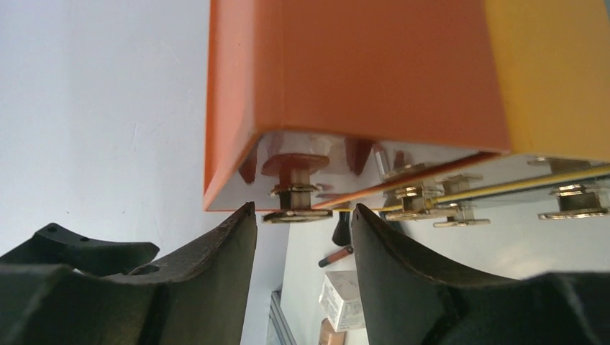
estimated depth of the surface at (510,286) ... 4 cm
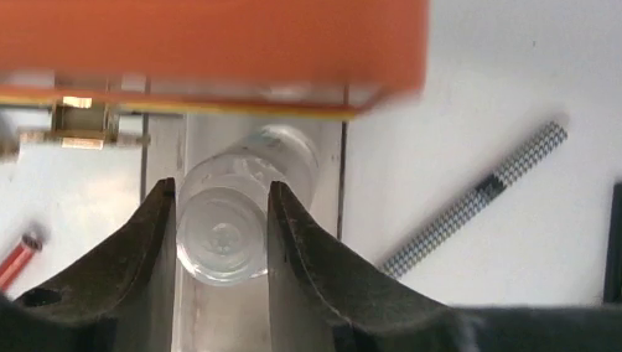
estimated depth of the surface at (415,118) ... 26 cm
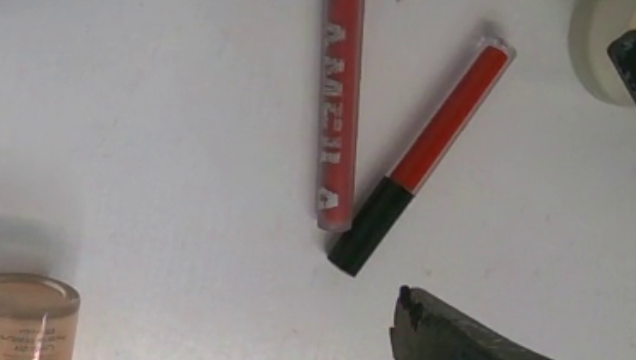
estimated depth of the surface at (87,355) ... 26 cm
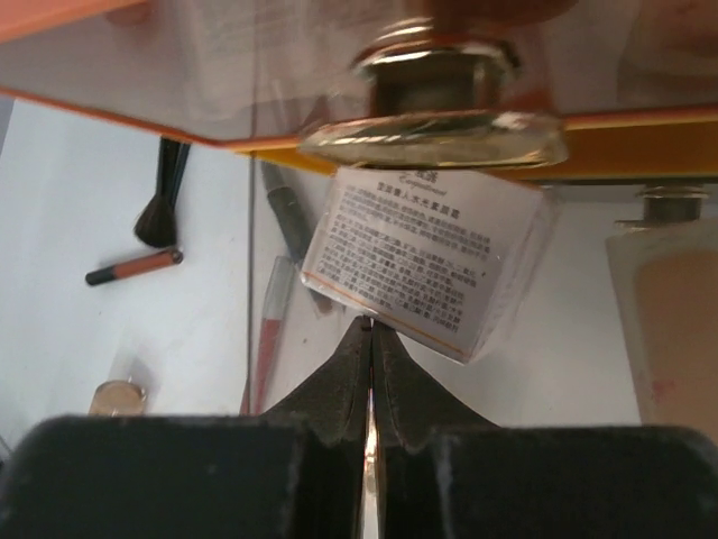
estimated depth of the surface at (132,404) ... 38 cm
